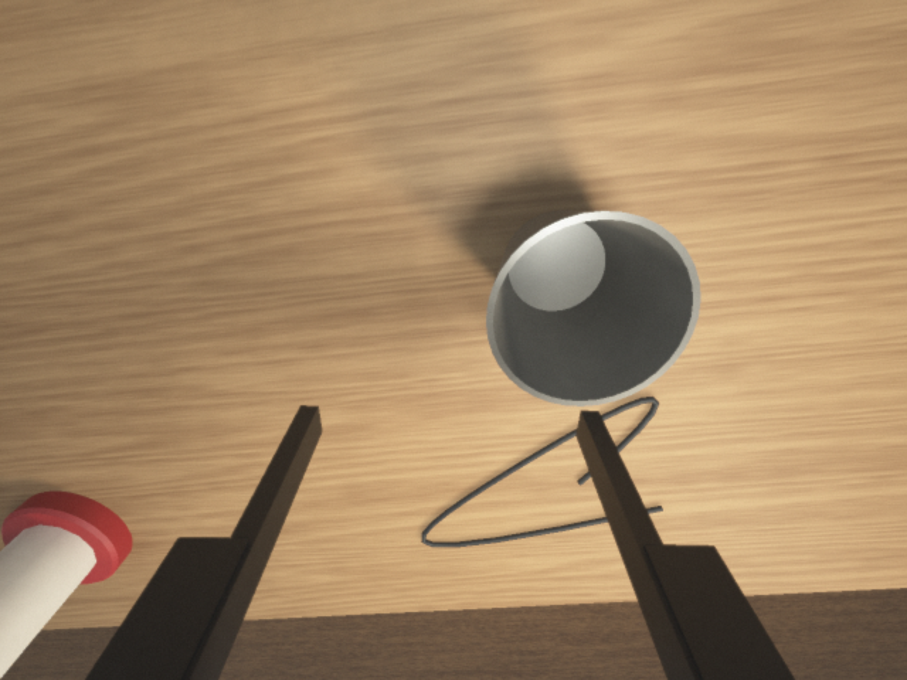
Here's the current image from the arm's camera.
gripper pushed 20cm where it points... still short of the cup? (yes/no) no
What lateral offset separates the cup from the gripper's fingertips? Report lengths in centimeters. right: 8.1
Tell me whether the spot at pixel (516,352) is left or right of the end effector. right
